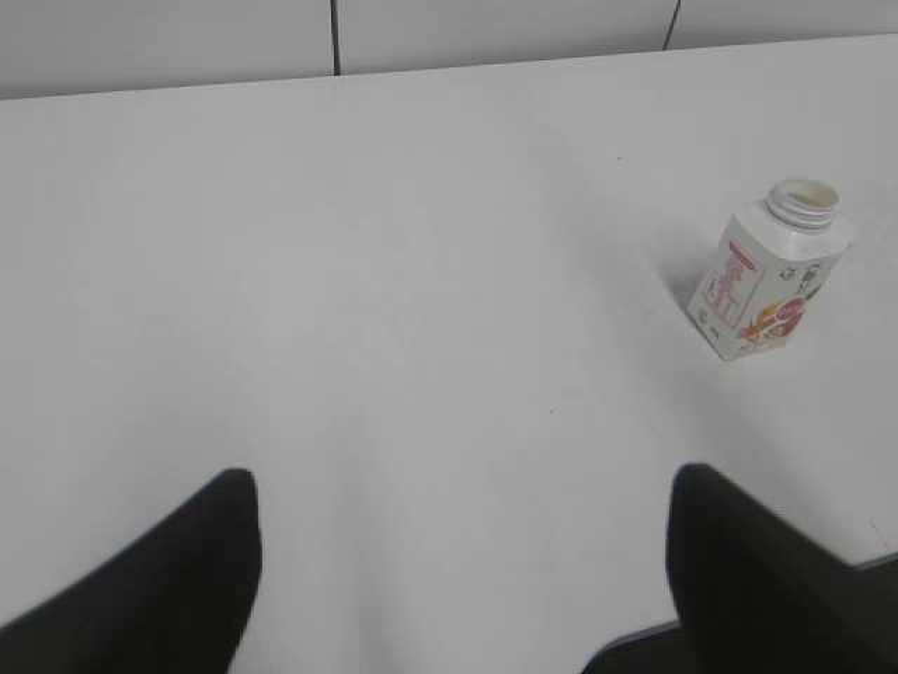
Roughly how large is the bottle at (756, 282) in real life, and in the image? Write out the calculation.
True size ≈ 12.1 cm
Endpoints: (714, 347), (823, 182)
Size in the image = √((823 − 714)² + (347 − 182)²) = 198 px
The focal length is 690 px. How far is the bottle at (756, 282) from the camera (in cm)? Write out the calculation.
Depth = focal length × true size / size in the image = 690 × 12.1 / 198 = 42.2 cm
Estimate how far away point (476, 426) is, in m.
0.411
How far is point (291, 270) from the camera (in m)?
0.493
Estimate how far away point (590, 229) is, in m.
0.544
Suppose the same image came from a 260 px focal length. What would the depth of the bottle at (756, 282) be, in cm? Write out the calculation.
Depth = focal length × true size / size in the image = 260 × 12.1 / 198 = 15.9 cm
